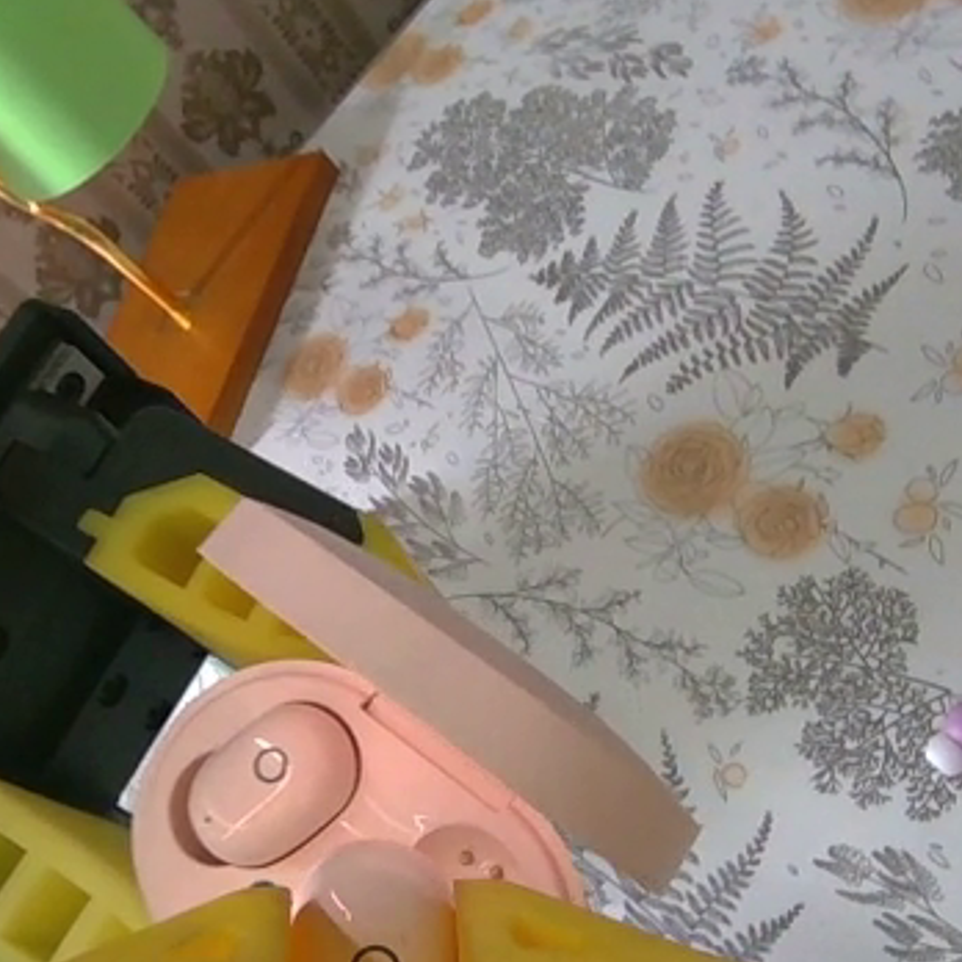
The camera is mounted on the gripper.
### If the robot must leave behind whichever item appears nearer the top of the photo, which of the lid seen at (385, 623) or the earbud seen at (275, 786) does it take?
A: the earbud
B: the lid
A

### Suppose a robot drags the earbud seen at (275, 786) a little to the right. Relative to the image, is that away from the centre or toward the centre?
A: away from the centre
B: toward the centre
B

